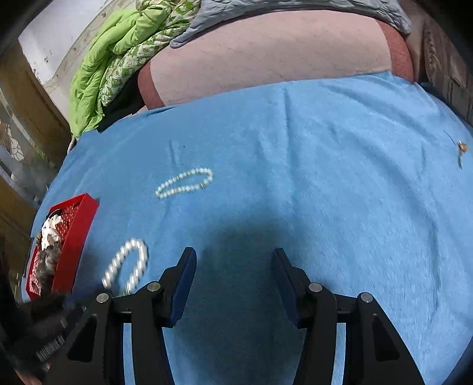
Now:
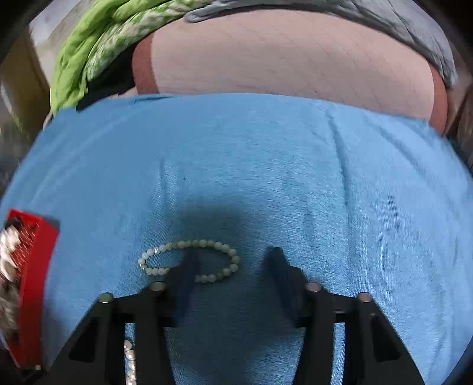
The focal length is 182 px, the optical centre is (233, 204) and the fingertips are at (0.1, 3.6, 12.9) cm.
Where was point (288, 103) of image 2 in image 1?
[257, 91]
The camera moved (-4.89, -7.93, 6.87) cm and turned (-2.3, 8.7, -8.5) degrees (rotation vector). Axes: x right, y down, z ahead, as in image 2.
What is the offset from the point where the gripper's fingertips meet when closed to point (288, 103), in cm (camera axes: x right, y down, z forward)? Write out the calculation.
In image 1: (257, 91)
Lens distortion: significant, but it mostly cancels in the depth
Corrected for the turn = (257, 91) rotated by (2.3, -8.7, 8.5) degrees = (247, 85)
Shift in x = 247 - 288 = -41 px
Pixels from centre = 247 - 233 = 14 px
Depth = (focal length * move right - pixels from centre * move ahead) / shift = (182 * (-4.89) - 14 * 6.87) / (-41) = (-889.98 - 96.18) / (-41) = -986.16 / (-41) = 24.1 cm
Right of the camera ~ 8.5 cm
Down from the camera ~ -15.6 cm
From the fingertips = (right, down, depth) - fingertips = (8.5, -15.6, 24.1) - (0.1, 3.6, 12.9) = (8.4, -19.2, 11.2) cm
Between the fingers? no
